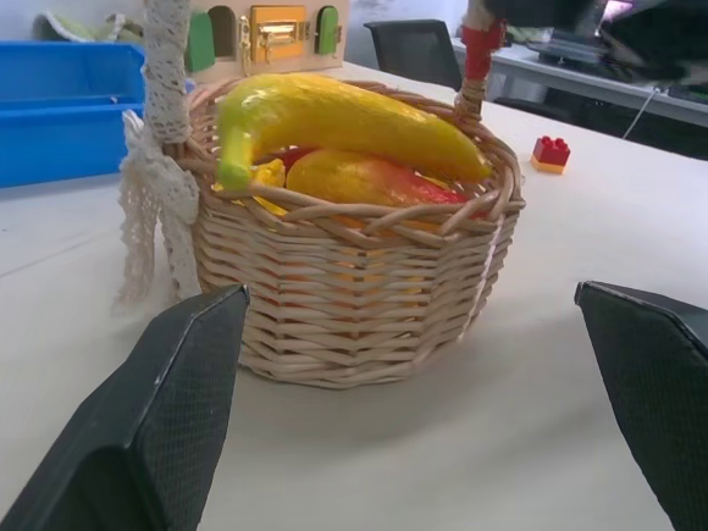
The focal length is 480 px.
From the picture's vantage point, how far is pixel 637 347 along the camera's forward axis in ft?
0.261

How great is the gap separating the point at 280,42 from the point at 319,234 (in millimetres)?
615

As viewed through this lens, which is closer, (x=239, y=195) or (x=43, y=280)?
(x=239, y=195)

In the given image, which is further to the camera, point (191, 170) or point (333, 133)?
point (333, 133)

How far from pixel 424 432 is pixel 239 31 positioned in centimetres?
60.4

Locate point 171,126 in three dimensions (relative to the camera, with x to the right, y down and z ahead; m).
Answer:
(-0.071, -0.054, 0.187)

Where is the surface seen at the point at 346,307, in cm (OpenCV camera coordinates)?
(-0.3, 1.7, 20.2)

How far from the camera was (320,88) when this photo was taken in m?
0.242

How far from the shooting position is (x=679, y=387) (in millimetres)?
69

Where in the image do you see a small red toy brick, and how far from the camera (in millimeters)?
[549, 153], 552 millimeters

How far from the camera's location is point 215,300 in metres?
0.086

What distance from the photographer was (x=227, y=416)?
0.085 meters

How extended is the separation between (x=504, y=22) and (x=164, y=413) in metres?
0.244

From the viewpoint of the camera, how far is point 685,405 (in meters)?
0.068

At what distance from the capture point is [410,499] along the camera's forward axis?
7.90 inches

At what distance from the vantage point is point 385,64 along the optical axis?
1.030 m

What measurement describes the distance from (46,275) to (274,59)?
52.5 cm

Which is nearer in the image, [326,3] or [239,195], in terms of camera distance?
[239,195]
